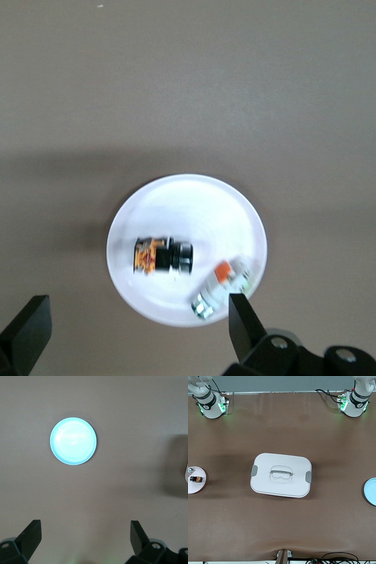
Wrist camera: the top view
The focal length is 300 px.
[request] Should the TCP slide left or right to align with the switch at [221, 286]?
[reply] Confirmed: right.
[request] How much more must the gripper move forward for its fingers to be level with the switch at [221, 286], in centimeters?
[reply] Around 17.0 centimeters to go.
